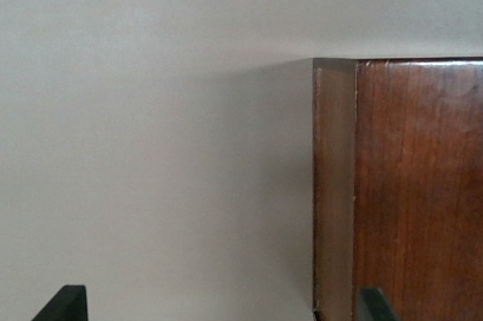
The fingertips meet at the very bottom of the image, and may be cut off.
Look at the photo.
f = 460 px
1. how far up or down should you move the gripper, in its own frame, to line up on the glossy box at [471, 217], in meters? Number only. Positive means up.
-0.025
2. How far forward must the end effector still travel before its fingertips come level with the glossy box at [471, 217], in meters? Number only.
0.222
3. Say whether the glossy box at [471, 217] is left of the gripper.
no
